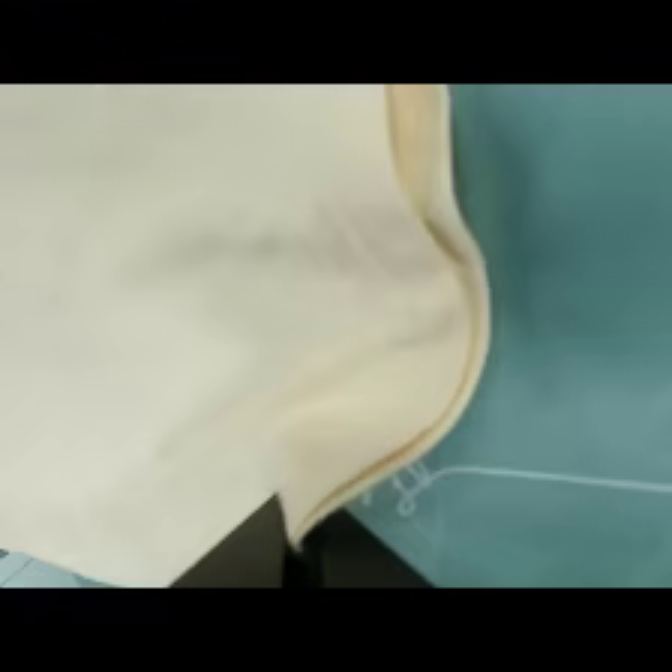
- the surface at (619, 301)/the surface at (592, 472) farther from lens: surface at (592, 472)
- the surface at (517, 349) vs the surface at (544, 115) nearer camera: surface at (544, 115)
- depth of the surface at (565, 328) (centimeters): 15.3
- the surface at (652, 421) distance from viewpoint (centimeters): 15.4
